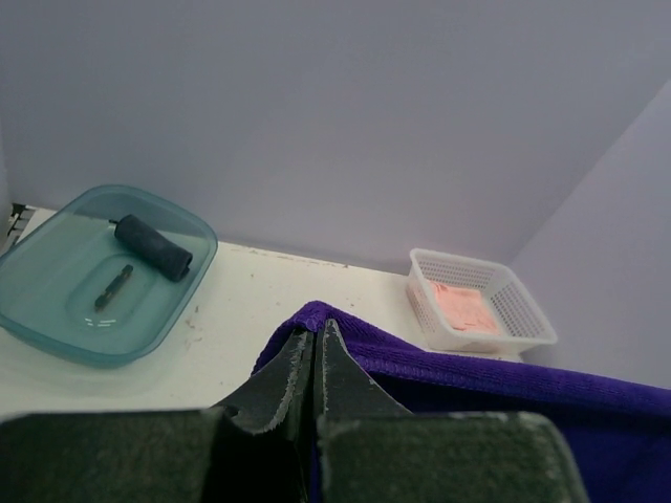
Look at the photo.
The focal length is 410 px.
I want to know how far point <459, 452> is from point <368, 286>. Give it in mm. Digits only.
972

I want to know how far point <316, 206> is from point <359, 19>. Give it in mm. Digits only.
380

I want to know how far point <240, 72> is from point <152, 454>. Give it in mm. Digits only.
750

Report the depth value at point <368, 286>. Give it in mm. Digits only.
1000

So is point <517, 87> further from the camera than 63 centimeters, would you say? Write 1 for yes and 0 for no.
1

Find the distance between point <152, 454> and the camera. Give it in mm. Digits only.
31

